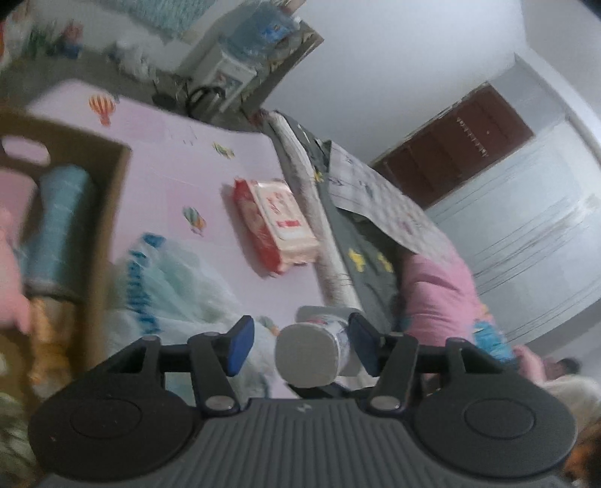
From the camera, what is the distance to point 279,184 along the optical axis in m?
0.552

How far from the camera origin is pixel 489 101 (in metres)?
2.158

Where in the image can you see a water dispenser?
(225, 72)

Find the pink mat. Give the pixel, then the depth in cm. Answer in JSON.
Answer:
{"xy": [180, 176], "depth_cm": 44.8}

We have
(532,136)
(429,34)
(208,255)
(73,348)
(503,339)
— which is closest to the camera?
(73,348)

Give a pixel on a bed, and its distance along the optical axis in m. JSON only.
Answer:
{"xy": [361, 232], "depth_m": 0.796}

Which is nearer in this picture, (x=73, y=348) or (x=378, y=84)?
(x=73, y=348)

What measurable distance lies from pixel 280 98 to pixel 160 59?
3.056 feet

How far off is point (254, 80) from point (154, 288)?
5.809 feet

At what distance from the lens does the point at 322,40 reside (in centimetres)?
141.4

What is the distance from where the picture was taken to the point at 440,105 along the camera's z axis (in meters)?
2.396

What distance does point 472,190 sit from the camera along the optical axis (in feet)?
7.643

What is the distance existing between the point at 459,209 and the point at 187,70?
8.454 feet

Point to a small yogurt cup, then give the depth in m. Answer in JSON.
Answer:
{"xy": [311, 353], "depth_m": 0.134}

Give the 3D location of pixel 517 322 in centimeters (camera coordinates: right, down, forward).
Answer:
(195.6, 60.5, 200.3)

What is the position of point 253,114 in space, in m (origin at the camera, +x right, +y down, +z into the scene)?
(-0.360, -1.003, 1.783)

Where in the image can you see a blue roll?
(60, 225)

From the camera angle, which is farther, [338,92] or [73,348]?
[338,92]

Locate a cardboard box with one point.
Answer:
[101,210]

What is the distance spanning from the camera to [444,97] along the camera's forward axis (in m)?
2.281

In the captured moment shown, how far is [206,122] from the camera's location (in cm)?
141.2

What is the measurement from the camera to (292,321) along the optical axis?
471mm

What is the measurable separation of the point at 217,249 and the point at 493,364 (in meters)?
0.419
